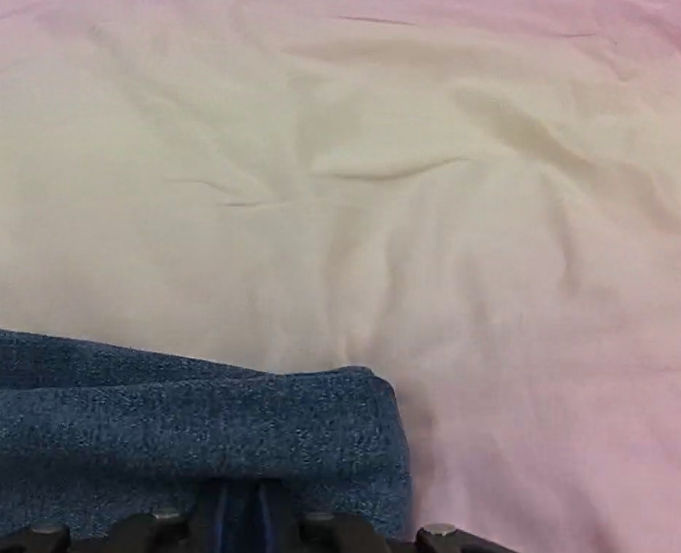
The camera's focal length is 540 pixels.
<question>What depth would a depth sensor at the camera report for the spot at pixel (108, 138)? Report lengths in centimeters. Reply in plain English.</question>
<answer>Estimated at 22.4 centimetres.</answer>
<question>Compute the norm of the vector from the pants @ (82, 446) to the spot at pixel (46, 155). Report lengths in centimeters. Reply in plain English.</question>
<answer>16.0 centimetres</answer>
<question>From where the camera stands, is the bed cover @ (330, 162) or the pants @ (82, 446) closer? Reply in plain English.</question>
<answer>Should be the pants.</answer>
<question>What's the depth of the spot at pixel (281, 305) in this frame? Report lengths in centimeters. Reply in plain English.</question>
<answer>Maybe 17.1 centimetres.</answer>
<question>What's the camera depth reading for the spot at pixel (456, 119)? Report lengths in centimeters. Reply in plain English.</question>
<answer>23.6 centimetres from the camera.</answer>
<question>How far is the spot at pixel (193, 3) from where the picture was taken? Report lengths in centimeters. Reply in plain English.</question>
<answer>29.2 centimetres, roughly.</answer>
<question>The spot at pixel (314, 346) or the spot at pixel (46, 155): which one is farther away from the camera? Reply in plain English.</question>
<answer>The more distant is the spot at pixel (46, 155).</answer>
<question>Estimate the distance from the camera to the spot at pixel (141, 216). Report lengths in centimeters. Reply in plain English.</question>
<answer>Roughly 19.5 centimetres from the viewpoint.</answer>
